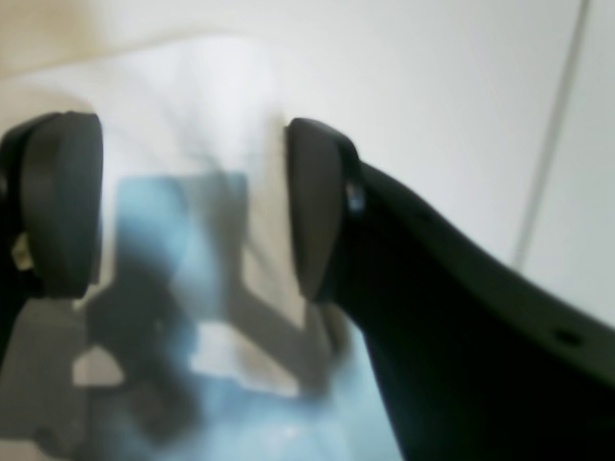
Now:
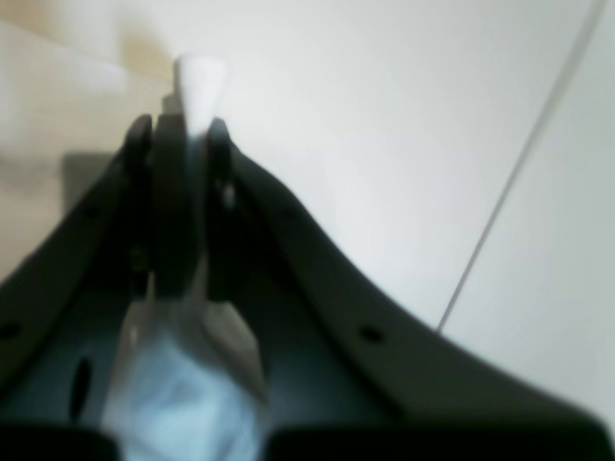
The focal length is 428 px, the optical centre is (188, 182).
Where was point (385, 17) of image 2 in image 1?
[317, 97]
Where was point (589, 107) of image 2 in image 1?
[582, 178]
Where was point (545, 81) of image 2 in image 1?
[521, 151]
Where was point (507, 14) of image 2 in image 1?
[462, 79]
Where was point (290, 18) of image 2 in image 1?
[207, 109]
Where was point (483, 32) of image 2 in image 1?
[436, 102]
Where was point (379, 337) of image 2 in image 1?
on the gripper
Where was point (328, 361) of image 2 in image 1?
on the gripper
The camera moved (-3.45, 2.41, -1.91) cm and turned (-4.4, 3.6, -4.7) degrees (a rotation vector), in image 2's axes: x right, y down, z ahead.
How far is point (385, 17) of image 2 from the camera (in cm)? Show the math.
In image 1: (317, 97)
Lens distortion: small
Without the rotation = (317, 97) rotated by (4.4, -3.6, 4.7) degrees = (298, 74)
Disparity in x = 298 - 385 = -87 px
Pixels from centre = 298 - 188 = 110 px
Depth = (focal length × move right - pixels from centre × move ahead) / disparity = (428 × (-3.45) - 110 × (-1.91)) / (-87) = (-1476.6 - (-210.1)) / (-87) = -1266.5 / (-87) = 14.6 cm
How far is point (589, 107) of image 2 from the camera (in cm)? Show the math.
In image 1: (582, 178)
Lens distortion: small
Without the rotation = (582, 178) rotated by (4.4, -3.6, 4.7) degrees = (536, 176)
Disparity in y = 176 - 107 = 69 px
Pixels from centre = 176 - 182 = -6 px
Depth = (focal length × move down - pixels from centre × move ahead) / disparity = (428 × 2.41 - (-6) × (-1.91)) / 69 = (1031.48 - 11.46) / 69 = 1020.02 / 69 = 14.8 cm
